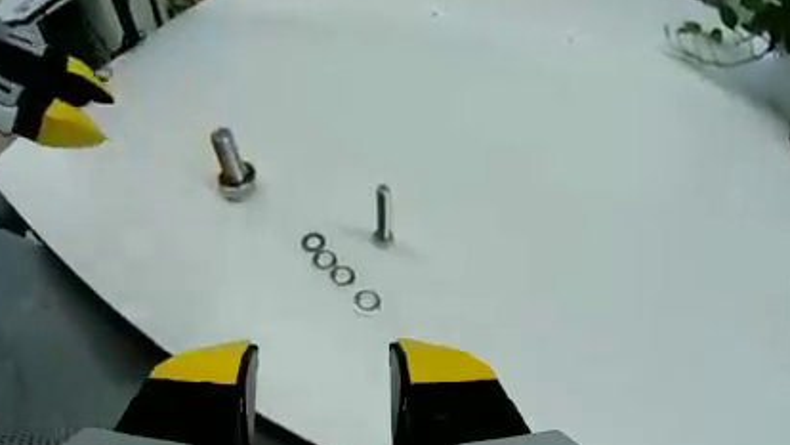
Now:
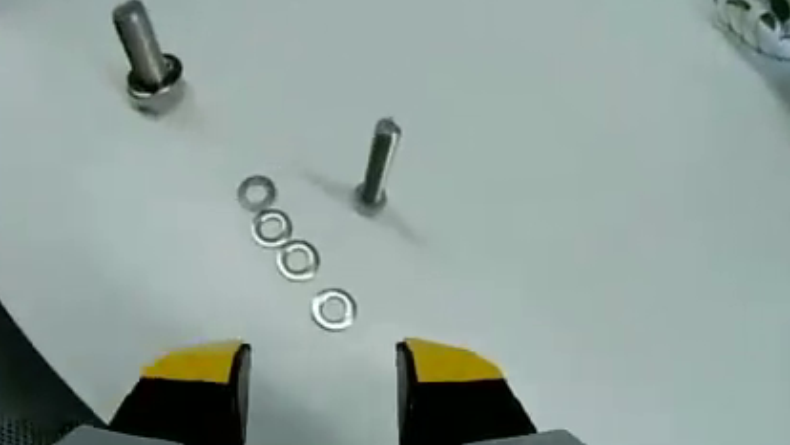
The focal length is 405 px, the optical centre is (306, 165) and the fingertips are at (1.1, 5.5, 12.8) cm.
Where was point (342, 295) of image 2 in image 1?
[371, 294]
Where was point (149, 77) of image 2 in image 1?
[234, 178]
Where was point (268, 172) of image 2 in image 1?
[319, 229]
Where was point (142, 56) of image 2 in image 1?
[230, 164]
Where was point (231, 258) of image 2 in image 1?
[301, 281]
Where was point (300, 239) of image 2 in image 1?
[343, 265]
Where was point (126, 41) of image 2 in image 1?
[220, 155]
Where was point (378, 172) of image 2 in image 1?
[384, 220]
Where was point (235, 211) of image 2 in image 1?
[300, 255]
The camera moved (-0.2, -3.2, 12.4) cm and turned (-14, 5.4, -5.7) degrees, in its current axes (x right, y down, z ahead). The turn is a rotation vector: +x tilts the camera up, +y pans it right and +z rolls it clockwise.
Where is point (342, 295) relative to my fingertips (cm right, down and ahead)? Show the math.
Same point in image 1: (371, 294)
Lens distortion: small
Without the rotation = (371, 294) rotated by (14, -5.4, 5.7) degrees = (323, 194)
Shift in y = 194 - 295 = -101 px
Pixels from centre = 194 - 165 = 29 px
Depth = (focal length * move down - pixels from centre * move ahead) / shift = (405 * (-3.2) - 29 * 12.4) / (-101) = (-1296 - 359.6) / (-101) = -1655.6 / (-101) = 16.4 cm
Right of the camera ≈ 1.5 cm
Down from the camera ≈ 5.5 cm
Offset = (right, down, depth) - fingertips = (1.5, 5.5, 16.4) - (1.1, 5.5, 12.8) = (0.4, 0.0, 3.6) cm
If I closed now, would that point be between the fingertips? no
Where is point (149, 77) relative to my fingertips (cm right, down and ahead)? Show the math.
Same point in image 1: (234, 178)
Lens distortion: too large to triangulate
Depth ≈ 21.4 cm
Right of the camera ≈ -8.9 cm
Down from the camera ≈ -5.0 cm
Offset = (right, down, depth) - fingertips = (-8.9, -5.0, 21.4) - (1.1, 5.5, 12.8) = (-10.0, -10.5, 8.6) cm
If I closed now, would that point be between the fingertips? no
